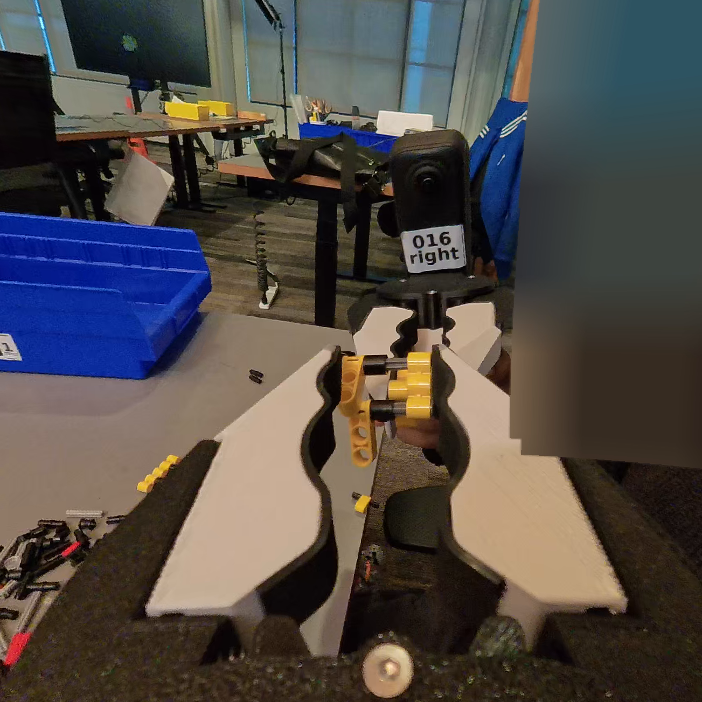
Distance (the blue bin near (42, 291), the grey table near (42, 425))	11.6 cm
more distant of the grey table near (42, 425) / the spot at pixel (474, 431)	the grey table near (42, 425)
the spot at pixel (121, 179) to the spot at pixel (65, 317) dist	312.5 cm
the spot at pixel (388, 246) ↔ the spot at pixel (233, 600) distance	373.5 cm
the blue bin near (42, 291) vs the spot at pixel (388, 246) closest	the blue bin near (42, 291)
point-to-point distance the spot at pixel (311, 192)–the spot at pixel (572, 699)	173.3 cm
the spot at pixel (311, 192) distance from viewpoint	166.2 cm
the spot at pixel (572, 699) z distance from camera	4.3 cm
